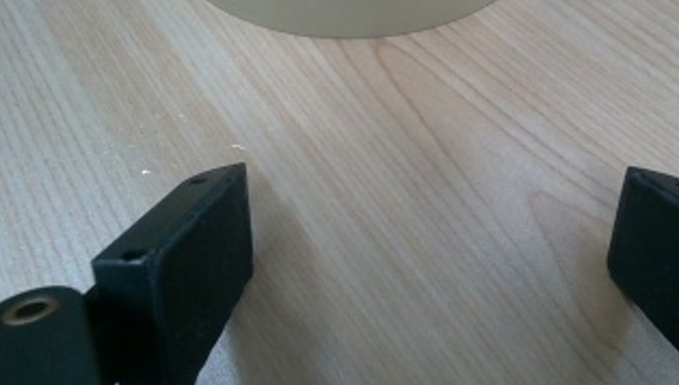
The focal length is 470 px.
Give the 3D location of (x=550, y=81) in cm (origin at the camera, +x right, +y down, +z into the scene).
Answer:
(5.6, -3.0, 11.9)

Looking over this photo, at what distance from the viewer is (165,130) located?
123 millimetres

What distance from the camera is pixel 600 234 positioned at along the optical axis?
3.95 inches

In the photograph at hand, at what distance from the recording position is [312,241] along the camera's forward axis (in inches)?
4.17

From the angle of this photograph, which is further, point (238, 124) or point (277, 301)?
point (238, 124)

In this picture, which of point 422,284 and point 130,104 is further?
point 130,104

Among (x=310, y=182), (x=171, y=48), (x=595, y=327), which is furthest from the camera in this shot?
(x=171, y=48)

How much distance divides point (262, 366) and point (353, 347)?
18 millimetres

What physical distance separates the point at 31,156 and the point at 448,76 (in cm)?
10.7

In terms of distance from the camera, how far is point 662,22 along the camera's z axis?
0.125 m

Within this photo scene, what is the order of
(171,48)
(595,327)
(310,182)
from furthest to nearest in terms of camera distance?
(171,48) → (310,182) → (595,327)

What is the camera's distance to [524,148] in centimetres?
11.1

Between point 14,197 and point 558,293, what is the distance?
0.414ft

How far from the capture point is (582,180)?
106 millimetres

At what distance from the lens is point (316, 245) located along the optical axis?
0.346ft

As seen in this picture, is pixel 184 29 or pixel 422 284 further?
pixel 184 29

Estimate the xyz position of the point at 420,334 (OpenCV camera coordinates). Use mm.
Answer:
(17, 29, 95)

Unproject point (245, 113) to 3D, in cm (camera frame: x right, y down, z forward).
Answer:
(-2.4, -2.0, 12.3)

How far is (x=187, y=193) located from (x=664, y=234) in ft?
0.258

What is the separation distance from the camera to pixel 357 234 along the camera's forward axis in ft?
0.347

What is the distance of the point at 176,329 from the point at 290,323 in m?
0.034

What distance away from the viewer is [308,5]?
12.2cm

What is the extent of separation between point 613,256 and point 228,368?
3.24 inches
